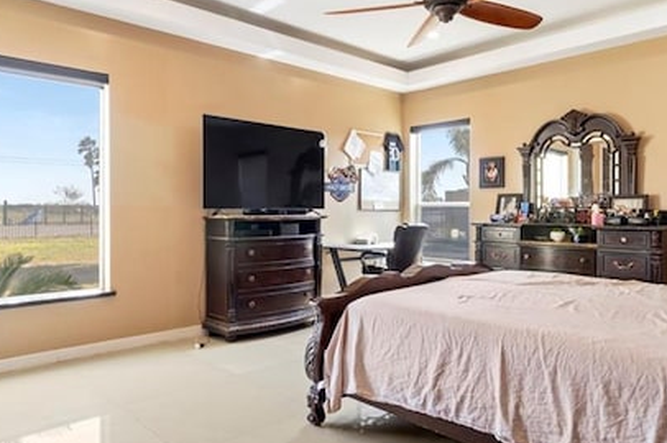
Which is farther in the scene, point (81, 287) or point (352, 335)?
point (81, 287)

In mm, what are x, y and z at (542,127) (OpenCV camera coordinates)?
(2141, -974, 5136)

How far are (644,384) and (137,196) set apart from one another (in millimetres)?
3767

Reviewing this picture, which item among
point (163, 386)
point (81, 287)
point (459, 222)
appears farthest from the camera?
point (459, 222)

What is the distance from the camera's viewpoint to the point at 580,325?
2078 mm

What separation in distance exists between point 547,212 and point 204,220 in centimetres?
338

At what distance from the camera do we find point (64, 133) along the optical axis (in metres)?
3.95

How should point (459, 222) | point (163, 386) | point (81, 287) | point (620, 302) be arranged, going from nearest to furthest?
point (620, 302)
point (163, 386)
point (81, 287)
point (459, 222)

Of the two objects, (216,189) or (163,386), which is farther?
(216,189)

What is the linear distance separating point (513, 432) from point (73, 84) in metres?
3.94

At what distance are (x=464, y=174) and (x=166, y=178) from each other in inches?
135

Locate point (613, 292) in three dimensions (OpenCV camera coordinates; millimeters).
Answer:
(1556, 396, 2819)

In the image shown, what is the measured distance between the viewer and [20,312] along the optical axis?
3618mm

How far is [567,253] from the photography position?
15.1 ft

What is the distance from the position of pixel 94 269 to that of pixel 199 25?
89.0 inches

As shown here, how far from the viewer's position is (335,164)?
5767mm

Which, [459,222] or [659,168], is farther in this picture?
[459,222]

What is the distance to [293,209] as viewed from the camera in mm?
5116

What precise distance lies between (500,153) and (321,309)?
3.59 metres

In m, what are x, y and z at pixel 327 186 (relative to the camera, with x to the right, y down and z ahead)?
(-0.08, -0.41, 5.70)

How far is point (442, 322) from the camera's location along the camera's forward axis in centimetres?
228

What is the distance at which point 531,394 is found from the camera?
196cm

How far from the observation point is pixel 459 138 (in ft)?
19.6
